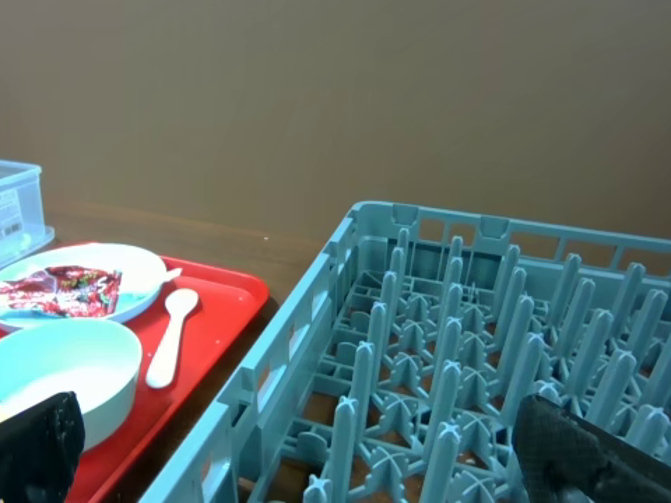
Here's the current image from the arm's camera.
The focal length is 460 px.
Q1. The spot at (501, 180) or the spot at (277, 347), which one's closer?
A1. Going with the spot at (277, 347).

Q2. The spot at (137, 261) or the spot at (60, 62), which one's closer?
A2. Going with the spot at (137, 261).

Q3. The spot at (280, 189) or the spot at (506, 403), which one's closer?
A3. Going with the spot at (506, 403).

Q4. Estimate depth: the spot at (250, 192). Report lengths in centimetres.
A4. That's 66.6cm.

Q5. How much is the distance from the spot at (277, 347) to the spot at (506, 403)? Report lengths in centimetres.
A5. About 17.6cm, straight-line.

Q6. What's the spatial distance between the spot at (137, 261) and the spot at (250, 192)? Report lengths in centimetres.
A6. roughly 21.0cm

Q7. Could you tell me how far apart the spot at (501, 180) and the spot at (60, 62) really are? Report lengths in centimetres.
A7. Close to 66.6cm.

